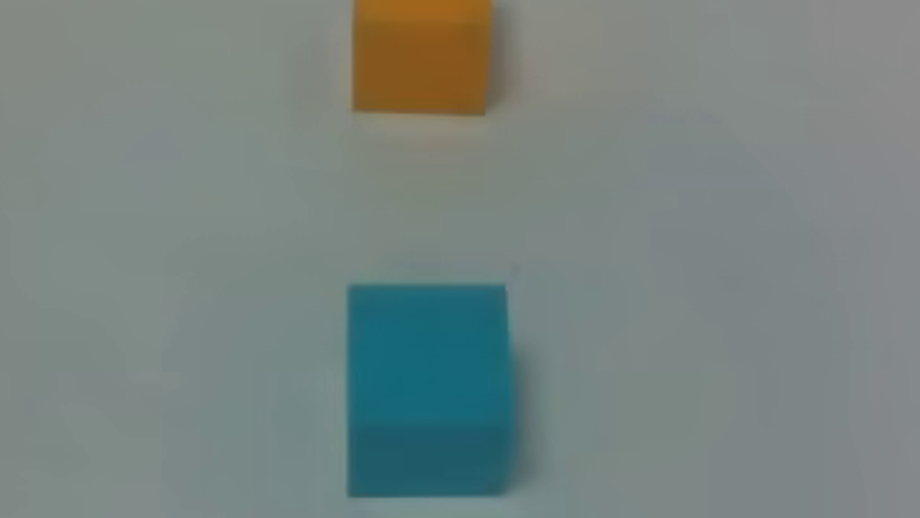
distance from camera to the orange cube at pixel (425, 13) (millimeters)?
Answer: 442 millimeters
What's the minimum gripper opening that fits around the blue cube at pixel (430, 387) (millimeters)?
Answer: 40 millimeters
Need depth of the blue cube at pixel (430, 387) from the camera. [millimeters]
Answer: 367 millimeters
